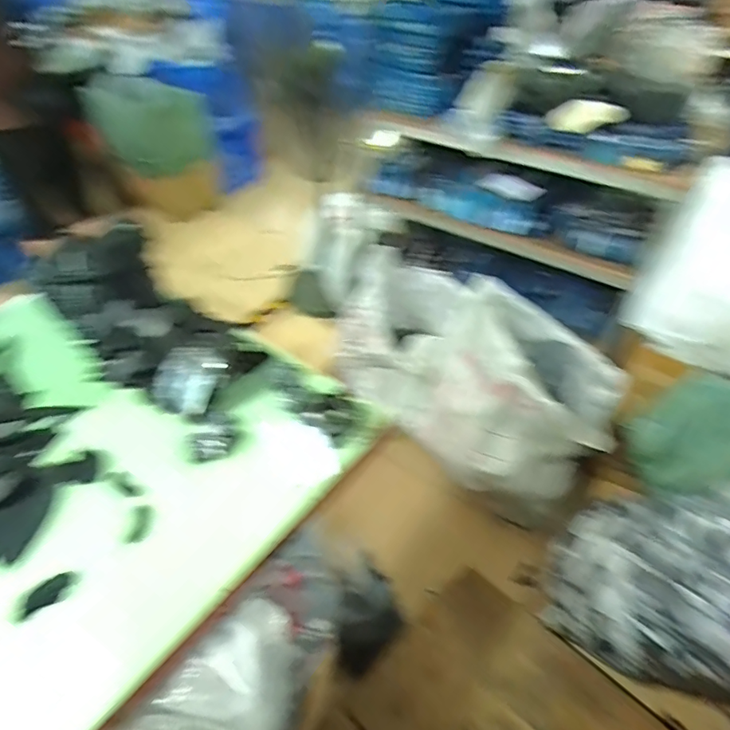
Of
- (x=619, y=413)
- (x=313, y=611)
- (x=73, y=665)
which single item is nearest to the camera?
(x=73, y=665)

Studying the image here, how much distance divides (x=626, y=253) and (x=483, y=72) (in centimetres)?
72.2

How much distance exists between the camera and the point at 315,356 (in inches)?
101.94

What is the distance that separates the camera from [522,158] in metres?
1.511

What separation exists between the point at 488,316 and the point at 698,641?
3.343 ft

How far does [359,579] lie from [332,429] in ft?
1.819

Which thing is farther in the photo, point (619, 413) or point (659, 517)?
point (619, 413)

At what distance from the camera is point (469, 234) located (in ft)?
5.910

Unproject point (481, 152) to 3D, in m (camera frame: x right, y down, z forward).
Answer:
(0.359, -0.652, 1.514)

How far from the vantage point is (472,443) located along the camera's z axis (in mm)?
1616

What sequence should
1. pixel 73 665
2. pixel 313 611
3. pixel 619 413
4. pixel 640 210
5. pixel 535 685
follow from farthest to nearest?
pixel 619 413 > pixel 640 210 > pixel 535 685 > pixel 313 611 > pixel 73 665

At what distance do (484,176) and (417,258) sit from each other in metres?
0.464

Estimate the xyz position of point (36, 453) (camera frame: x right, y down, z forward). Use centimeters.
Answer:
(-61.6, 16.5, 92.4)

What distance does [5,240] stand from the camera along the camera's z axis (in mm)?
2231

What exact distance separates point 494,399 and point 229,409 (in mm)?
883

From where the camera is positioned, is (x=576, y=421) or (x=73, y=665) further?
(x=576, y=421)

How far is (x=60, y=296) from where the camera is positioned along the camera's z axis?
1.095 metres

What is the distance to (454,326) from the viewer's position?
173.2 cm

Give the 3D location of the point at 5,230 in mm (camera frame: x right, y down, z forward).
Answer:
(-1567, -586, 2150)

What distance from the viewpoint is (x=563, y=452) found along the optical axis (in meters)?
1.542

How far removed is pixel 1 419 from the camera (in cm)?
92.5

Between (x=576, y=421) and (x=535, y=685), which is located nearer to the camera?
(x=535, y=685)

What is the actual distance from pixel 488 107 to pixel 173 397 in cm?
121.8
